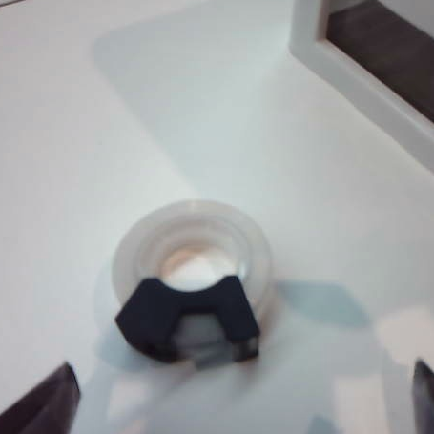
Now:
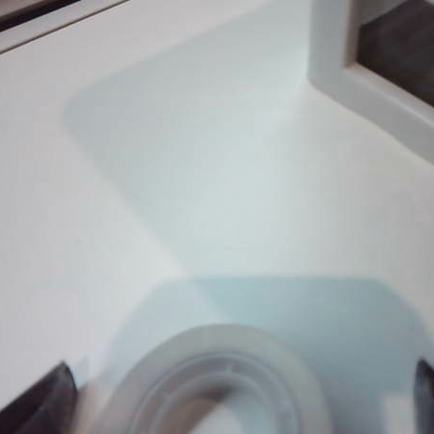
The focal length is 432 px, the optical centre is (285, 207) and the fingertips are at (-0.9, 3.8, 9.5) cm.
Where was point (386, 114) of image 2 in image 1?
[344, 81]
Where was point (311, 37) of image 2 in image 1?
[293, 15]
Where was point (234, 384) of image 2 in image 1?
[210, 239]
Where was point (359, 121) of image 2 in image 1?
[324, 86]
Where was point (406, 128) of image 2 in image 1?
[358, 93]
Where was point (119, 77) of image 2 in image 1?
[132, 30]
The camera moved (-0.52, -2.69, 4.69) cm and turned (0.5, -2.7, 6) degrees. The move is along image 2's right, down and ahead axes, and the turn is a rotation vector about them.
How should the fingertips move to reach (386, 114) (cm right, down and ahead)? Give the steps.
In image 1: (344, 81)
Lens distortion: small
Corrected for the turn = (344, 81) rotated by (-0.5, 2.7, -6) degrees = (351, 78)
Shift in y = 78 - 114 = -36 px
Pixels from centre = 78 - 207 = -129 px
Depth = (focal length * move down - pixels from centre * move ahead) / shift = (432 * (-2.69) - (-129) * 4.69) / (-36) = (-1162.08 - (-605.01)) / (-36) = -557.07 / (-36) = 15.5 cm
Right of the camera = (x - centre x) * depth / focal length = (386 - 285) * 15.5 / 432 = 3.6 cm
Down from the camera = (y - centre y) * depth / focal length = (114 - 207) * 15.5 / 432 = -3.3 cm
Offset = (right, down, depth) - fingertips = (3.6, -3.3, 15.5) - (-0.9, 3.8, 9.5) = (4.5, -7.1, 6.0) cm
Between the fingers? no
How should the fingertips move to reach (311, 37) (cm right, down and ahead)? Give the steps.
In image 1: (293, 15)
Lens distortion: small
Corrected for the turn = (293, 15) rotated by (-0.5, 2.7, -6) degrees = (293, 18)
Shift in y = 18 - 37 = -19 px
Pixels from centre = 18 - 207 = -189 px
Depth = (focal length * move down - pixels from centre * move ahead) / shift = (432 * (-2.69) - (-189) * 4.69) / (-19) = (-1162.08 - (-886.41)) / (-19) = -275.67 / (-19) = 14.5 cm
Right of the camera = (x - centre x) * depth / focal length = (311 - 285) * 14.5 / 432 = 0.9 cm
Down from the camera = (y - centre y) * depth / focal length = (37 - 207) * 14.5 / 432 = -5.7 cm
Offset = (right, down, depth) - fingertips = (0.9, -5.7, 14.5) - (-0.9, 3.8, 9.5) = (1.8, -9.5, 5.0) cm
Between the fingers? no
